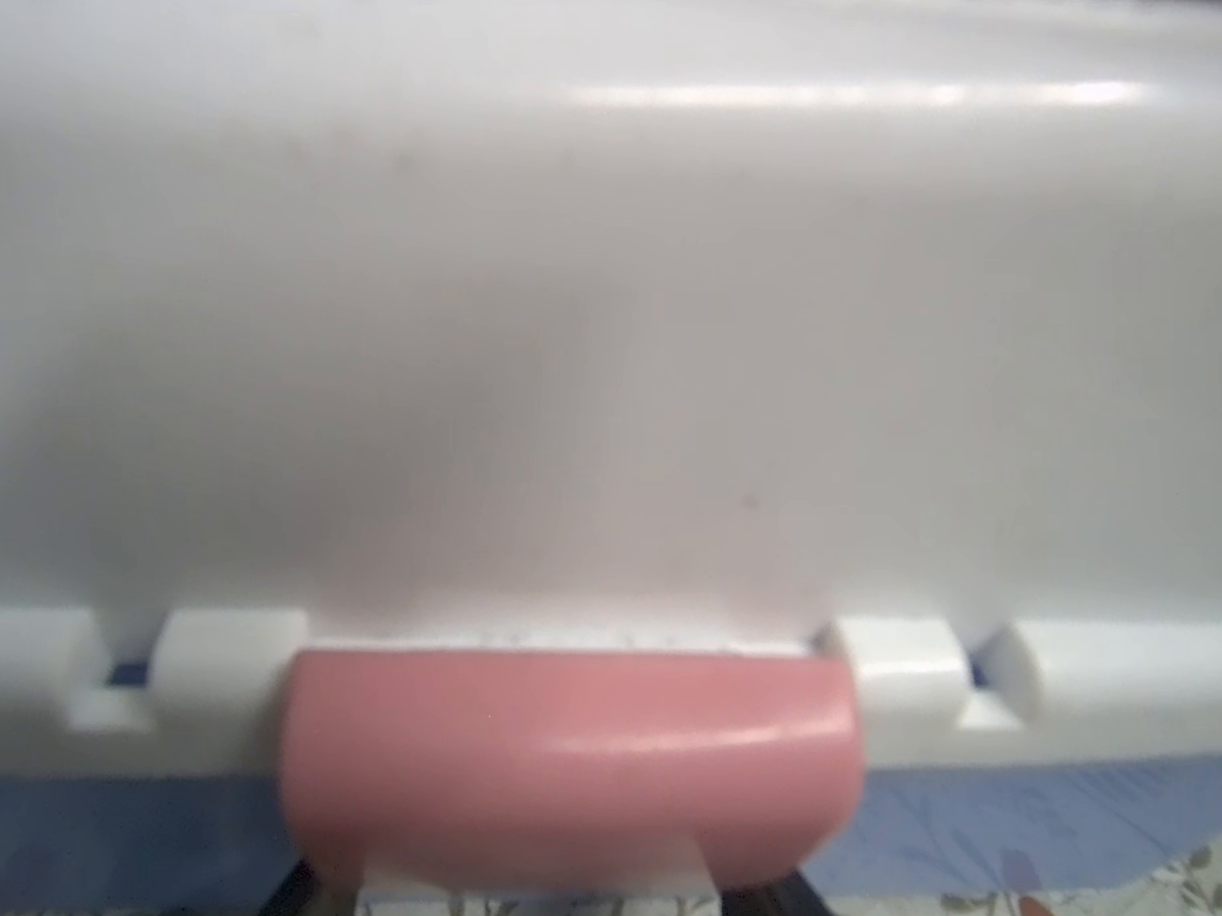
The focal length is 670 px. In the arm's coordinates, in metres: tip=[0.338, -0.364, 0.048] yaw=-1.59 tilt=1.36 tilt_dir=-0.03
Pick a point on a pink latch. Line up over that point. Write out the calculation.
Pink latch: pixel (467, 767)
Going straight down, the gripper lands at: (533, 863)
Offset right in the image ≈ -0.008 m
Offset up in the image ≈ -0.012 m (measured parallel to the ground, though from here the point appears above the landing spot)
Image right, in the arm's axes = (cos(yaw), sin(yaw)) = (cos(-1.59), sin(-1.59)) = (-0.019, -1.000)
Image up, in the arm's axes = (-sin(yaw), cos(yaw)) = (1.000, -0.019)
Move = offset right × image right + offset up × image up = -0.008 × (-0.019, -1.000) + (-0.012) × (1.000, -0.019) = (-0.012, 0.008) m
New position = tip + move = (0.338, -0.364) + (-0.012, 0.008) = (0.326, -0.356) m
Length of the move = √((-0.012)² + 0.008²) = 0.014 m
Lined up before moving (within 0.02 m)? 0.014 < 0.02, so yes
